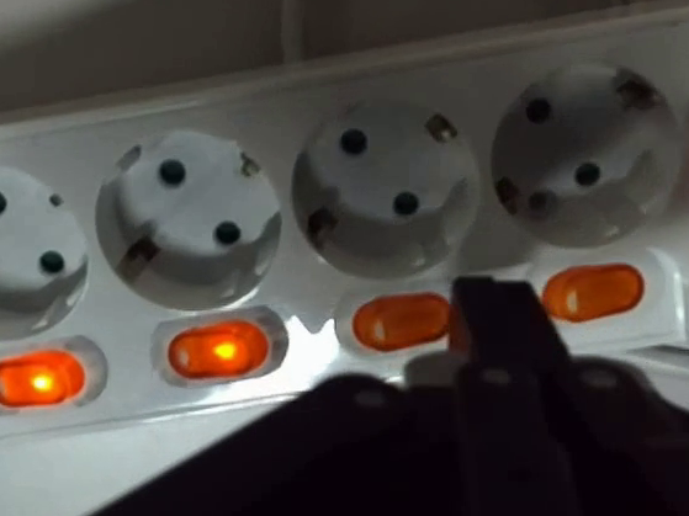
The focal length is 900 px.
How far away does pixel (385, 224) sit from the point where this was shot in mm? 208 millimeters
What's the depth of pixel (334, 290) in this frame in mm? 198 millimeters
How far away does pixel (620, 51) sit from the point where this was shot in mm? 181 millimeters
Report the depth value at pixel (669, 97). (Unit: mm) 185 millimeters
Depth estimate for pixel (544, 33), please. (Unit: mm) 180 millimeters
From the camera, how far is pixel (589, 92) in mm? 195 millimeters
